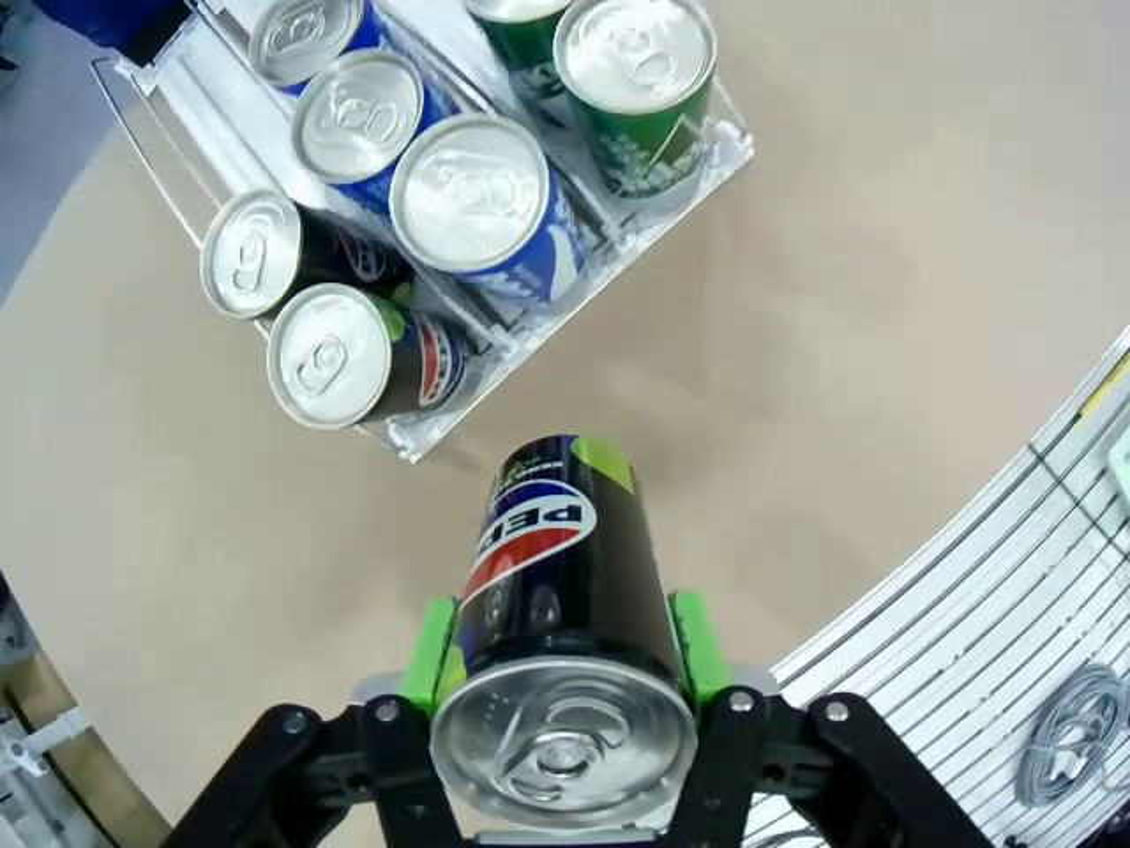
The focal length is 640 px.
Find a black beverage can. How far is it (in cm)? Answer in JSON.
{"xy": [562, 728], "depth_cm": 10.4}
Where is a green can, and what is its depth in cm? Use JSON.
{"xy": [632, 60], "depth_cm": 17.9}
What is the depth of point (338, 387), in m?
0.221
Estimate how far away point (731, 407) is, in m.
0.322
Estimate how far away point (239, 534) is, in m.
0.374
